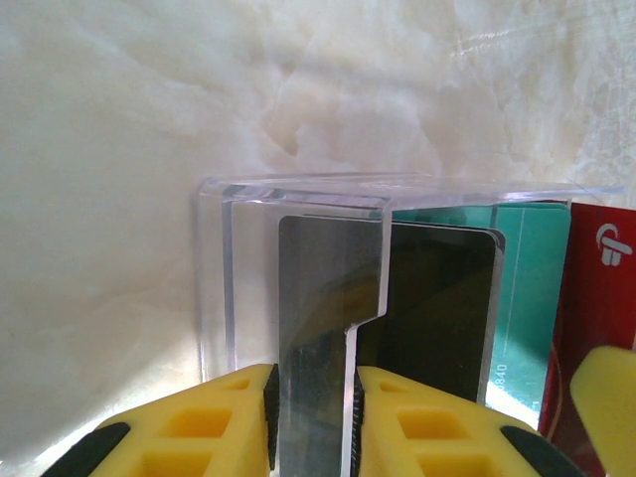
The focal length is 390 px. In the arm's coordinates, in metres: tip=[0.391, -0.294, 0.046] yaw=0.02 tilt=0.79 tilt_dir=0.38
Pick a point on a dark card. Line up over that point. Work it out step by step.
Dark card: pixel (437, 309)
Going straight down, the gripper lands at: (314, 384)
Offset right in the image ≈ 0.022 m
Offset up in the image ≈ 0.019 m
Image right, in the arm's axes = (cos(yaw), sin(yaw)) = (cos(0.02), sin(0.02)) = (1.000, 0.020)
Image up, in the arm's axes = (-sin(yaw), cos(yaw)) = (-0.020, 1.000)
Move = offset right × image right + offset up × image up = 0.022 × (1.000, 0.020) + 0.019 × (-0.020, 1.000) = (0.022, 0.019) m
New position = tip + move = (0.391, -0.294) + (0.022, 0.019) = (0.413, -0.275) m
Length of the move = √(0.022² + 0.019²) = 0.029 m
Lined up to begin with (within 0.02 m)? 0.029 ≥ 0.02, so no
